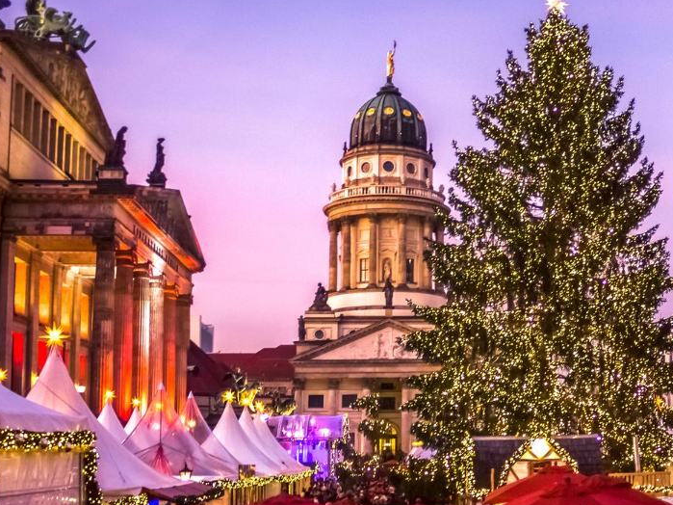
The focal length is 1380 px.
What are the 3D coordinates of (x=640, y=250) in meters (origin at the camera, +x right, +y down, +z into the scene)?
(8.26, -0.06, 36.89)

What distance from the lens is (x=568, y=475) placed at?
1901 cm

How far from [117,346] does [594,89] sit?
72.3 feet

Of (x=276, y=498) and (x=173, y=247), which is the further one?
(x=173, y=247)

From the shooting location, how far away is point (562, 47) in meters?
38.3

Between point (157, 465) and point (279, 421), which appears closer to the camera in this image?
point (157, 465)

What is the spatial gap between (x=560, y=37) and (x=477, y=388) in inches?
403

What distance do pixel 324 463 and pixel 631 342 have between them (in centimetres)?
3692

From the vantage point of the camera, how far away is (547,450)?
102 ft

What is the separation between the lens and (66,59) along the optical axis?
59578 mm

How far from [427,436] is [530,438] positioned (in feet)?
13.6

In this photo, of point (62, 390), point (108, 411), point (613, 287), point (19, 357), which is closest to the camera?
point (62, 390)

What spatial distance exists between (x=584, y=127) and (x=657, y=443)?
347 inches

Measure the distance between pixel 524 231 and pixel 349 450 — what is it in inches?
1045

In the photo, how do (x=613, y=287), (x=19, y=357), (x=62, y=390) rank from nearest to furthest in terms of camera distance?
(x=62, y=390)
(x=613, y=287)
(x=19, y=357)

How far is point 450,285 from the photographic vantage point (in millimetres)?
39871

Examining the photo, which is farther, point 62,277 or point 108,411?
point 62,277

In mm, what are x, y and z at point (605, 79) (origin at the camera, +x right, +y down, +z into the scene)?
(7547, -4870, 38233)

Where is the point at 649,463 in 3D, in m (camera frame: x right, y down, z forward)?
(8.26, 5.58, 35.96)

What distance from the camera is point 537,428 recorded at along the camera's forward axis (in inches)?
1417

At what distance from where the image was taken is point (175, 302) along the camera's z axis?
71089mm

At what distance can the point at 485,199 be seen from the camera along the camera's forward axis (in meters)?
37.8

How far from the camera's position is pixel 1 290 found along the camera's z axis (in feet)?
164
